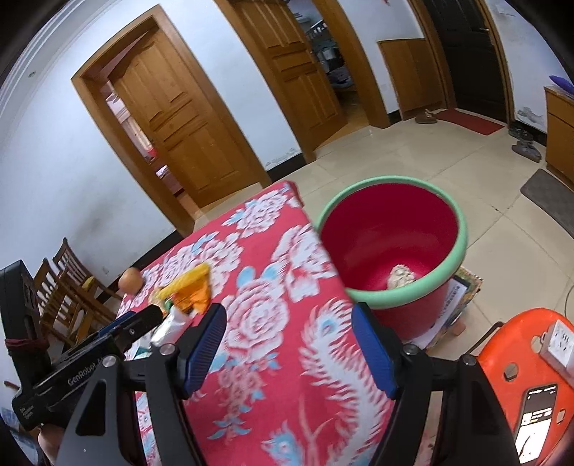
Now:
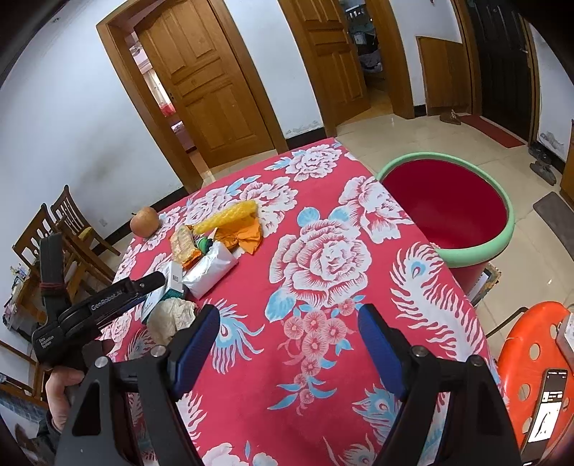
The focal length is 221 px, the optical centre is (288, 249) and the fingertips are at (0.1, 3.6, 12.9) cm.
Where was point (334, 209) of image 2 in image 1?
[267, 267]
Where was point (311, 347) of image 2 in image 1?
[236, 394]
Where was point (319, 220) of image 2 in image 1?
[253, 280]
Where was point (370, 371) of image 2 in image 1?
[275, 417]
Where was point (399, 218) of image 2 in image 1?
[321, 271]
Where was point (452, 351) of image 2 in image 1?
[352, 409]
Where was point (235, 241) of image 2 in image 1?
[190, 303]
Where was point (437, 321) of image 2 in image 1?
[340, 379]
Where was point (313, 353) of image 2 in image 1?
[236, 399]
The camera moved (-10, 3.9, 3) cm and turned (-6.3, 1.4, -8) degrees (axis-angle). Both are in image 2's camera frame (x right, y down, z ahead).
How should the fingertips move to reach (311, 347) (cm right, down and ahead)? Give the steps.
In image 1: (236, 394)
Lens distortion: too large to triangulate
Depth by eye ≈ 17.6 cm
Right of the camera ≈ 2.0 cm
Down from the camera ≈ 8.5 cm
From the fingertips = (right, down, depth) − fingertips = (2.0, 8.5, 17.6) − (0.1, 3.6, 12.9) = (1.9, 4.9, 4.7) cm
Between the fingers? no
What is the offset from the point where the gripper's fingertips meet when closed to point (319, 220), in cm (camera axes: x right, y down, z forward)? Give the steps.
In image 1: (253, 280)
Lens distortion: small
With the camera's turn undone = (253, 280) rotated by (6.3, -1.4, 8) degrees = (245, 250)
Shift in x = 245 − 319 = -74 px
Pixels from centre = 245 − 288 = -43 px
Depth = (focal length × move right − pixels from centre × move ahead) / shift = (221 × (-10) − (-43) × 3) / (-74) = (-2210 − (-129)) / (-74) = -2081 / (-74) = 28.1 cm
Right of the camera = (x − centre x) × depth / focal length = (319 − 288) × 28.1 / 221 = 3.9 cm
Down from the camera = (y − centre y) × depth / focal length = (220 − 249) × 28.1 / 221 = -3.7 cm
From the fingertips = (right, down, depth) − fingertips = (3.9, -3.7, 28.1) − (0.1, 3.6, 12.9) = (3.8, -7.3, 15.2) cm
Between the fingers? no
